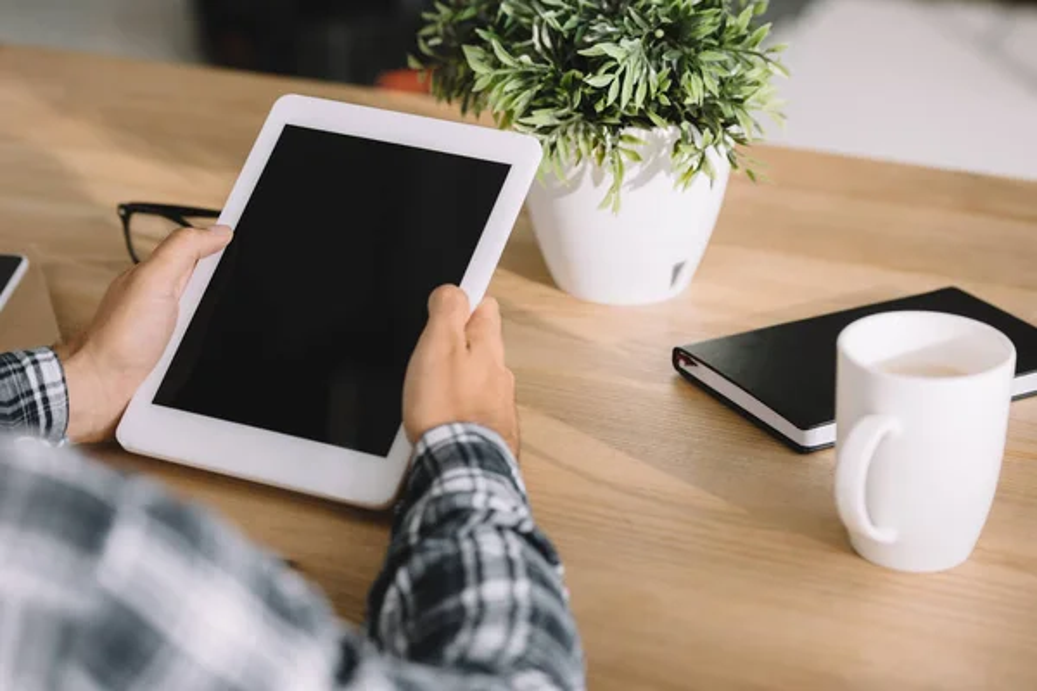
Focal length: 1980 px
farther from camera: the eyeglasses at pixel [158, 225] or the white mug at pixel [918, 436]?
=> the eyeglasses
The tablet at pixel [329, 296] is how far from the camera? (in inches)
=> 43.9 inches
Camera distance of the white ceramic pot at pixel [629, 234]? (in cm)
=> 121.2 centimeters
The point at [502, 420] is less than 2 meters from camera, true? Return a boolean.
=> true
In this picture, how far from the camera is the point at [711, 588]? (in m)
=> 0.988 meters
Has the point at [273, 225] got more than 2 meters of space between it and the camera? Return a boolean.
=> false
